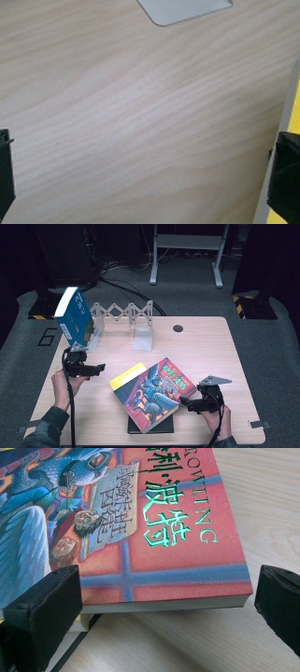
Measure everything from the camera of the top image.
1. i need the depth for point 235,44
Use a full sentence.
From where the picture was taken, point 235,44 is about 29.2 centimeters away.
2. Estimate the distance between the camera and point 36,62. Use a full sentence.
From where the picture was taken, point 36,62 is about 24.4 centimeters away.
3. Compared with point 183,142, is point 26,178 farther from the camera? Answer yes or no.
No.
4. How much distance separates the camera from point 296,7? Tell me briefly.
The distance from the camera to point 296,7 is 33.3 centimeters.
